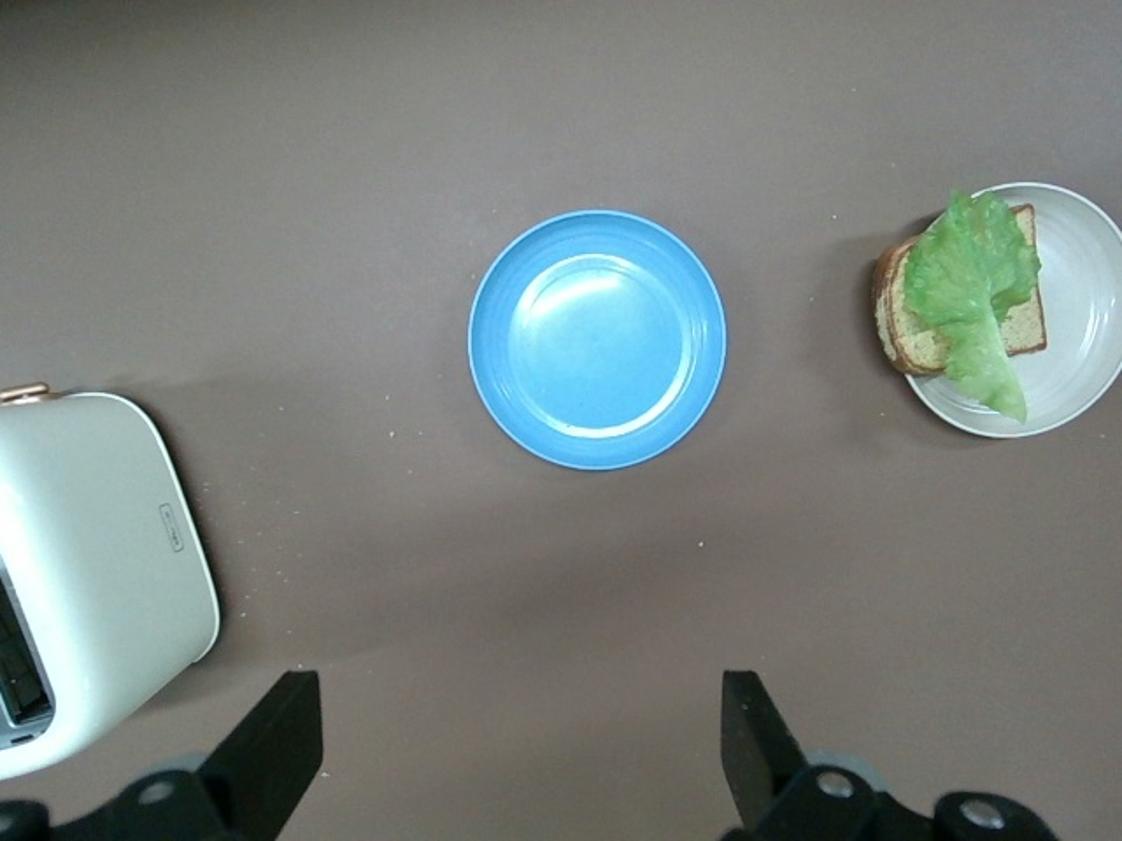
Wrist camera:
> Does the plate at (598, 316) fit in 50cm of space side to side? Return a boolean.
true
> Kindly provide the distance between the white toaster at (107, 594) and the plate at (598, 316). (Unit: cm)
38.6
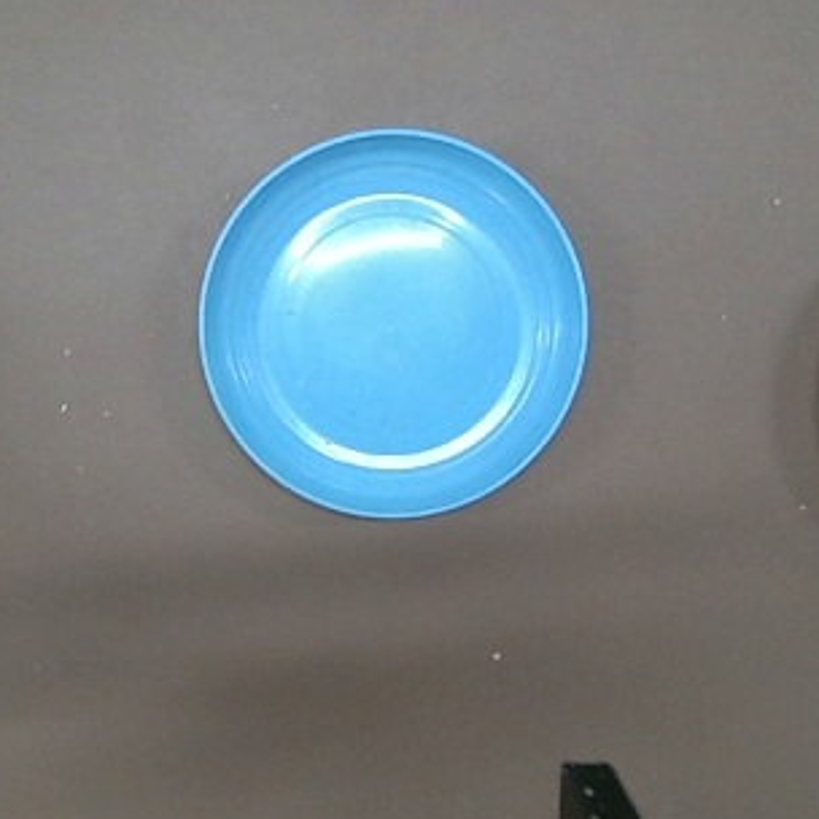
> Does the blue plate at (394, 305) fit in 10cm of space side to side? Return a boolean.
false
